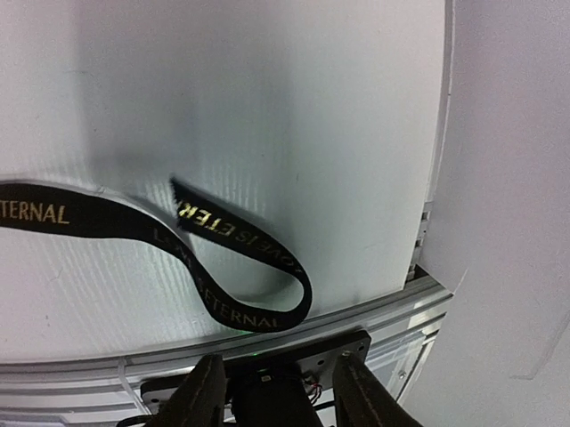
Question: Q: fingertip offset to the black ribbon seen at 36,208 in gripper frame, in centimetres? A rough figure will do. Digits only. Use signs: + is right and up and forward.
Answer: (-13, 3, 6)

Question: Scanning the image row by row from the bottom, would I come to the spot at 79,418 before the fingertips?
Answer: yes

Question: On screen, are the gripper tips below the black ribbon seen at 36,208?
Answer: yes

